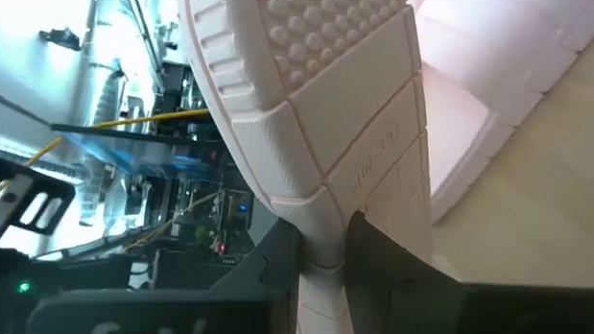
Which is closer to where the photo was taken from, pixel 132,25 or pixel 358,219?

pixel 358,219

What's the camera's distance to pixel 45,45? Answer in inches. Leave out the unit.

144.4

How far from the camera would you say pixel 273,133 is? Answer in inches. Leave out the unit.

2.9

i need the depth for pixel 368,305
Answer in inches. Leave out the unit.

2.9

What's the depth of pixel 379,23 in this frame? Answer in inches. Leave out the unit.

3.9

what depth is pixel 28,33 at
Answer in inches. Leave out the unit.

133.9

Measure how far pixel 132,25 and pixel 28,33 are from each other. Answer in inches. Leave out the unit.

66.1

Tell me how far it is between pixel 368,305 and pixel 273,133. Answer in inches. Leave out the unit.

1.8

